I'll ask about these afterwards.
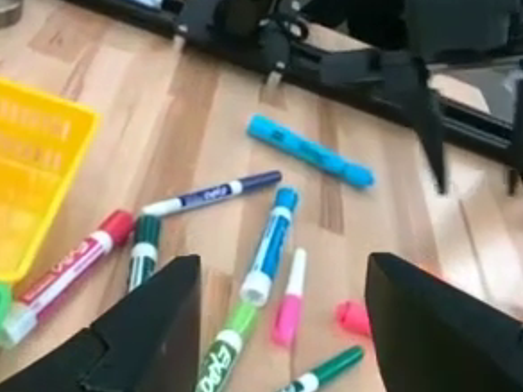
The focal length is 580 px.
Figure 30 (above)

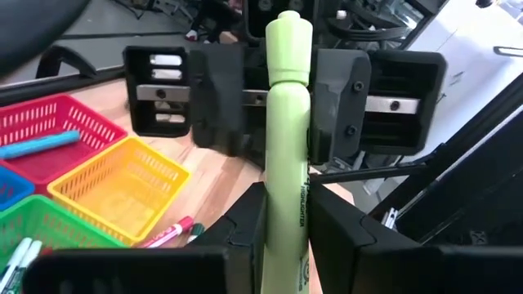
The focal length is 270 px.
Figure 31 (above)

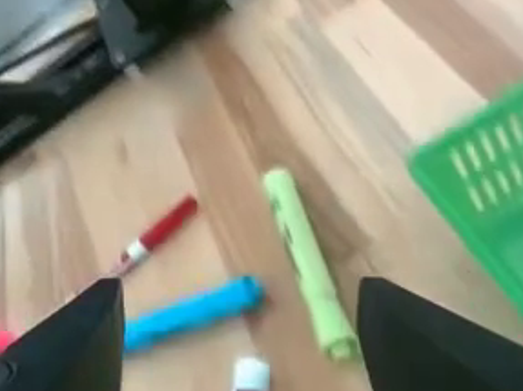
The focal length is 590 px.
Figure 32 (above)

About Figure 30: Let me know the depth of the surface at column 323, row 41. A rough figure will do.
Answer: 73 centimetres.
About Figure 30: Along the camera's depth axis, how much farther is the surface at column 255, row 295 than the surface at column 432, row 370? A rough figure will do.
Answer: 30 centimetres.
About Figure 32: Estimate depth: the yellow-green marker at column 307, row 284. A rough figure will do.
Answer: 31 centimetres.
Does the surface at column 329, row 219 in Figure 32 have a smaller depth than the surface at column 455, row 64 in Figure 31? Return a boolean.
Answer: True
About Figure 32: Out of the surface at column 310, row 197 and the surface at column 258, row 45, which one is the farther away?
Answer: The surface at column 258, row 45.
